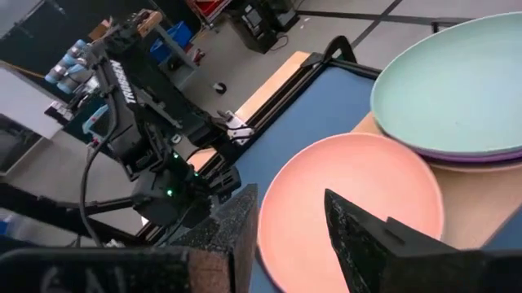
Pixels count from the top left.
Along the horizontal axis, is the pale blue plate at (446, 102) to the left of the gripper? no
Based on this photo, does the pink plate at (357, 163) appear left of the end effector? no
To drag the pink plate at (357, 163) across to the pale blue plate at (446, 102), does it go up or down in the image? up
